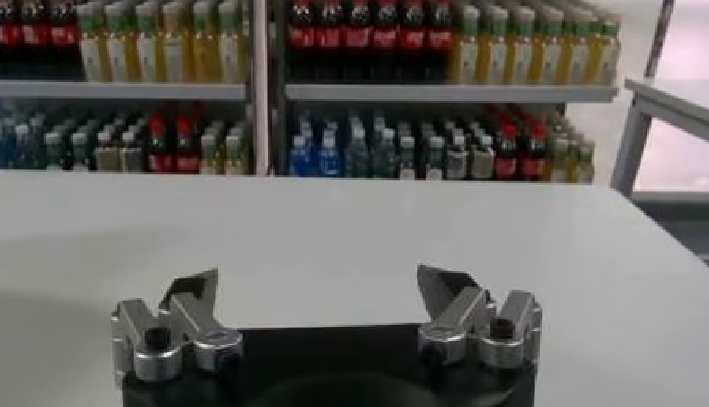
Along the viewing direction, how far away is the spot at (635,238)? A rough figure will do. Reply in plain English.
Its depth is about 0.5 metres.

Along the viewing direction, how far away is the spot at (204,120)? A rough figure will do. Reply in plain English.
Its depth is about 1.5 metres.

Along the viewing direction, how far away is the spot at (313,138)? A rough figure will do. Reply in plain English.
Its depth is about 1.5 metres.

Along the viewing direction, how far away is the spot at (539,11)? A rough figure will do. Reply in plain English.
Its depth is about 1.4 metres.

Along the viewing direction, how far away is the spot at (436,111)? A rough figure will do. Reply in plain English.
Its depth is about 1.6 metres.

